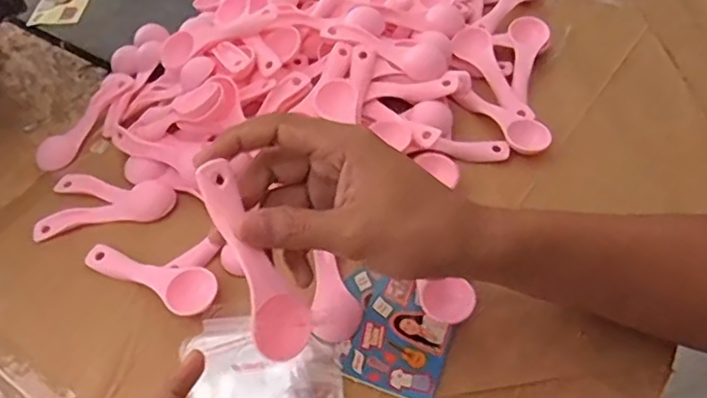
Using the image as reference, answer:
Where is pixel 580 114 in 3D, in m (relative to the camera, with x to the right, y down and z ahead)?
(0.199, -0.074, 0.548)

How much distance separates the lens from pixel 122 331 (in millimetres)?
432

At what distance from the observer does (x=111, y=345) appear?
0.427 meters

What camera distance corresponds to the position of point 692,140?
1.785ft

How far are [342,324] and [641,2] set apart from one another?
468mm

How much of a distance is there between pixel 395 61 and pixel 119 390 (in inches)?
13.09

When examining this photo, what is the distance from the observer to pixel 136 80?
23.24 inches

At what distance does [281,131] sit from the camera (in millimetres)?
332

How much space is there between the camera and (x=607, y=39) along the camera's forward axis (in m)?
0.602

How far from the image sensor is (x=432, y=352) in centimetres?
41.1

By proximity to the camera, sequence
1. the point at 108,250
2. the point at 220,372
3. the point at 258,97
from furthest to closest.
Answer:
the point at 258,97 → the point at 108,250 → the point at 220,372

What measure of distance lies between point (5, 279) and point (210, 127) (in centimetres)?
19.2

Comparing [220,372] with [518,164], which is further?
[518,164]

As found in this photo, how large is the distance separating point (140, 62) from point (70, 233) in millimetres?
205

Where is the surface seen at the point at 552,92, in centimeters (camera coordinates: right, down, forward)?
(17.7, -9.5, 55.7)

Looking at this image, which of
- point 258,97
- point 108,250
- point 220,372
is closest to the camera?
point 220,372

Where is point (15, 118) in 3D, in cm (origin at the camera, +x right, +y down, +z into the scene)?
(-32.2, -7.7, 59.7)

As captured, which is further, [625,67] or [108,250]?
[625,67]

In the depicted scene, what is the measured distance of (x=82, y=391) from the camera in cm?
40.9

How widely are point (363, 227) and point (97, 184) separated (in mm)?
295

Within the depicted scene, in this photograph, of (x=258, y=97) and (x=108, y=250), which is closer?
(x=108, y=250)

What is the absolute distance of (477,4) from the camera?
0.620 meters

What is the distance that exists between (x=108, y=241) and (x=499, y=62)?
366mm
